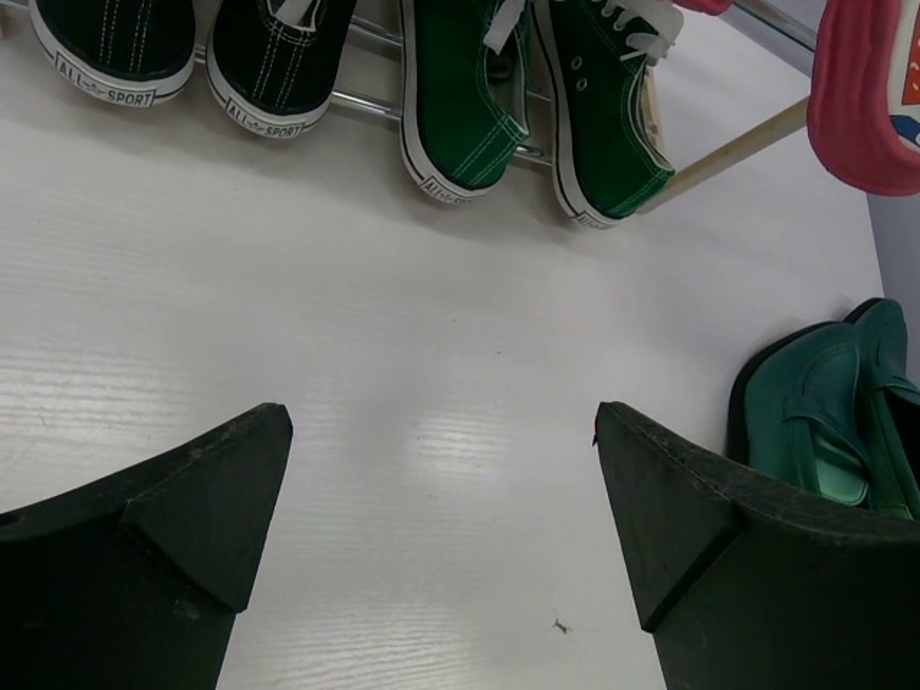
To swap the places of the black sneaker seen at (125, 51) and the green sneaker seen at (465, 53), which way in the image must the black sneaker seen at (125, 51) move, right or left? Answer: right
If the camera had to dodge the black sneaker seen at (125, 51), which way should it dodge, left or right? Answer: right
